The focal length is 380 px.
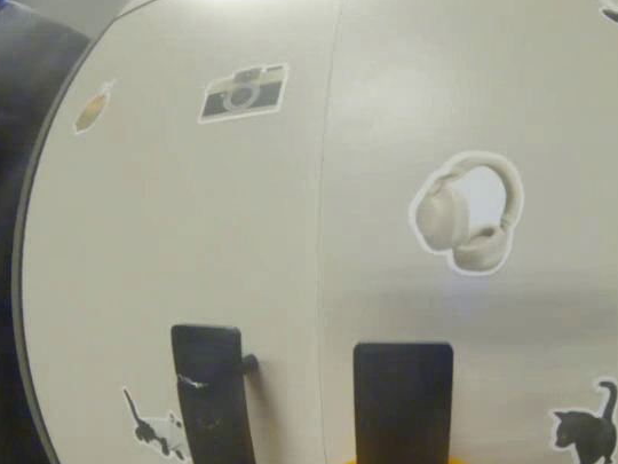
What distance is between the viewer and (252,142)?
0.574 feet

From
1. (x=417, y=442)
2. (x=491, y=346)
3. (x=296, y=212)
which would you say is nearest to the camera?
(x=417, y=442)

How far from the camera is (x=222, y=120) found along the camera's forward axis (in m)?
0.184

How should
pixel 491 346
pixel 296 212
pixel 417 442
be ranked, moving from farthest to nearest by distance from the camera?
pixel 296 212 → pixel 491 346 → pixel 417 442

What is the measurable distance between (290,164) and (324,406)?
0.121 m

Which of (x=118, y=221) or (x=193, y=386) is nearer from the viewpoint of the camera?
(x=193, y=386)

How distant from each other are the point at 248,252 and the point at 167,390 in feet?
0.309

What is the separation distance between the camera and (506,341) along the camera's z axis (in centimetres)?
12.0

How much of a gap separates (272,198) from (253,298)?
0.050 m

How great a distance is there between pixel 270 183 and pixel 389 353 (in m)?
0.103

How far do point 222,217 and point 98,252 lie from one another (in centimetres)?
9.5

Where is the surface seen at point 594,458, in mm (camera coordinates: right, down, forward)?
(121, 108, 93)

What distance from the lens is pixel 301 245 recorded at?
15.6 centimetres

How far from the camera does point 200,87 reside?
19.7cm

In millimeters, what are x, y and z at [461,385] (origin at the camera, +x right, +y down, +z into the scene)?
(58, 67, 122)

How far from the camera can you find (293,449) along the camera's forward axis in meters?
0.141

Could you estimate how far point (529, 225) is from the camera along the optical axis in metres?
0.126

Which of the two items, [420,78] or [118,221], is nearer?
[420,78]

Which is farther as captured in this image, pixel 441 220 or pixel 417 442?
pixel 441 220

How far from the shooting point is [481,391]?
0.391 ft

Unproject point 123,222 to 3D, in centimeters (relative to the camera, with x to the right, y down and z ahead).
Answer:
(-10.9, -1.2, 19.6)

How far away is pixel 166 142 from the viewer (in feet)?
0.640

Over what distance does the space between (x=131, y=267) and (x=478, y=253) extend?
0.175m
